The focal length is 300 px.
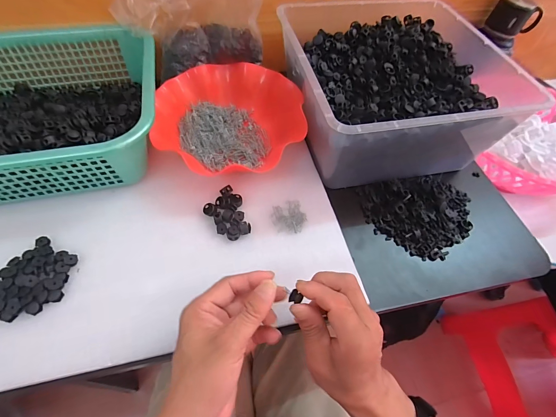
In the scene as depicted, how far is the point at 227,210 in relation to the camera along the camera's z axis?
396 millimetres

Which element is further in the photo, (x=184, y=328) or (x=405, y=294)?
(x=405, y=294)

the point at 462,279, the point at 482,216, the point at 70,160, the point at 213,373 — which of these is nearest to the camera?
the point at 213,373

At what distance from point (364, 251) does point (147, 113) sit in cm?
32.5

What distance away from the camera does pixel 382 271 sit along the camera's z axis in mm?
381

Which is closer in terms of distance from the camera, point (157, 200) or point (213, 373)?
point (213, 373)

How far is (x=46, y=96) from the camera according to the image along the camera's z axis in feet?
1.57

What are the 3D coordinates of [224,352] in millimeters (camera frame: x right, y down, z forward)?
(-41, 112, 233)

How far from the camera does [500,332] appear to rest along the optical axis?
1087 millimetres

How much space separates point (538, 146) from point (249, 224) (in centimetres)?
55.9

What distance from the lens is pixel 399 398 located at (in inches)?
11.50

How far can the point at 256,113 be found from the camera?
500 mm

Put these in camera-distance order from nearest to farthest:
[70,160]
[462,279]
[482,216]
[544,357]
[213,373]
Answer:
1. [213,373]
2. [70,160]
3. [462,279]
4. [482,216]
5. [544,357]

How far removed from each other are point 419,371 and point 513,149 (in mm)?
886

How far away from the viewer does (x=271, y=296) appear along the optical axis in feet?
0.86

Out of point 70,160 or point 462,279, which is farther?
point 462,279

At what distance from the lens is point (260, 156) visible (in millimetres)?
451

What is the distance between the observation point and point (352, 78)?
0.48 metres

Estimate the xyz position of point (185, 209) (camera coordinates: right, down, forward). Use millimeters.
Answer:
(-126, 1, 404)

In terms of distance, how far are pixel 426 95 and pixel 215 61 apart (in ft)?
1.10

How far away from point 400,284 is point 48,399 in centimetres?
105.7

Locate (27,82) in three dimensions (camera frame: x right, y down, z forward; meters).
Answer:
(-0.427, -0.215, 0.506)

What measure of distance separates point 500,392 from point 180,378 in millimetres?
1039
